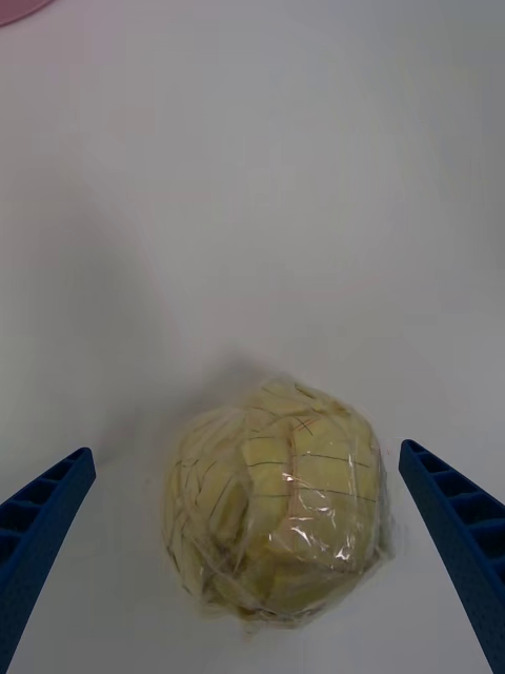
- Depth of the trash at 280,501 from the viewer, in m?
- approx. 0.093 metres
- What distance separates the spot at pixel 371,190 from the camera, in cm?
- approx. 18.3 centimetres
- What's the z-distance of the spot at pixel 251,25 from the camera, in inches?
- approx. 7.6 inches
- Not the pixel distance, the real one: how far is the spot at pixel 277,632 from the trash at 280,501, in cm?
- approx. 8.2 centimetres
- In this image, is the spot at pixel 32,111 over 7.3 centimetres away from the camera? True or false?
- true
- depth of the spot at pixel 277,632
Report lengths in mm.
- approx. 142 millimetres
